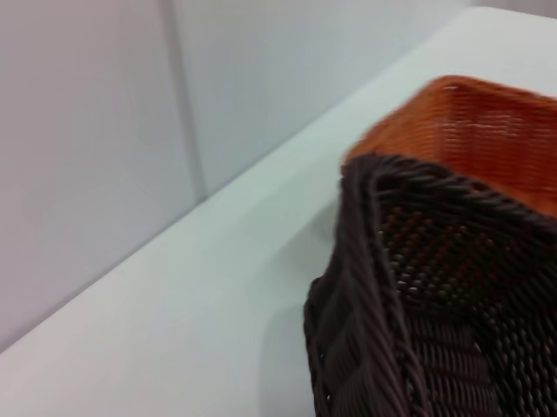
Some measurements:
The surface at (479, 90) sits 538 millimeters from the camera.
